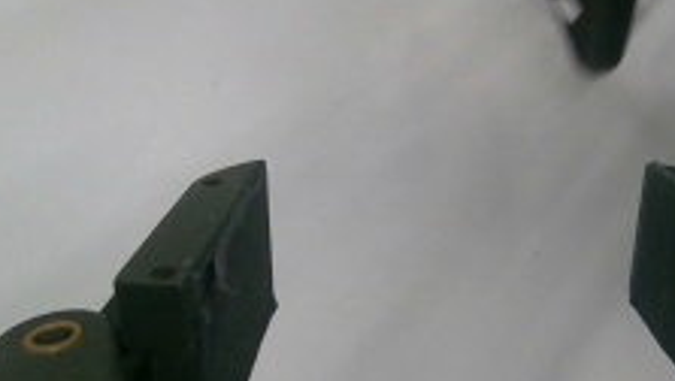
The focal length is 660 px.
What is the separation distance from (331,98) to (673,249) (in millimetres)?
184

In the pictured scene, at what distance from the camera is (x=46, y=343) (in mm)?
75

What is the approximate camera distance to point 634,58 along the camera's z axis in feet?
1.083

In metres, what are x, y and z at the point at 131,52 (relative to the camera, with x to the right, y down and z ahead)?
(-0.075, -0.051, 0.249)

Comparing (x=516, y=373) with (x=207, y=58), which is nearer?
(x=516, y=373)

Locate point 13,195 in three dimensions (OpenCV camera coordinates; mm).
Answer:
(-100, 2, 212)

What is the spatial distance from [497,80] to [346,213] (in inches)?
4.16

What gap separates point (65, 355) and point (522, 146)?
0.787 ft

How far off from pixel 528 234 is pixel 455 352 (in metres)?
0.062

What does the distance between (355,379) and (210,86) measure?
12.0 cm

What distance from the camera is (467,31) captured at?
0.999 ft

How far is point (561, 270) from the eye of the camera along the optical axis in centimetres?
25.5

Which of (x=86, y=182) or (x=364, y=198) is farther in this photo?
(x=364, y=198)

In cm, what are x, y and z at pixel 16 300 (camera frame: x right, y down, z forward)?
(-9.3, 3.2, 19.8)

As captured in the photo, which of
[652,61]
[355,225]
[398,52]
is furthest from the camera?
[652,61]

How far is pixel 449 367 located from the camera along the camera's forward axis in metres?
0.223

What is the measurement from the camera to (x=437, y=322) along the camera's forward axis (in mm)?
230

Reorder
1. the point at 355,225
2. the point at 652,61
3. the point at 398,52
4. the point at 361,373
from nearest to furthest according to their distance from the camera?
the point at 361,373, the point at 355,225, the point at 398,52, the point at 652,61

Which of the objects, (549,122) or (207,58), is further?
(549,122)

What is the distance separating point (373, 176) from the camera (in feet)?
0.827

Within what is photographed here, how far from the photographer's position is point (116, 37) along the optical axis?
0.251 m

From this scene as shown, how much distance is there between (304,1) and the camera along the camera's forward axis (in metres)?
0.285

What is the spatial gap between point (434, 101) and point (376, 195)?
5.7 centimetres
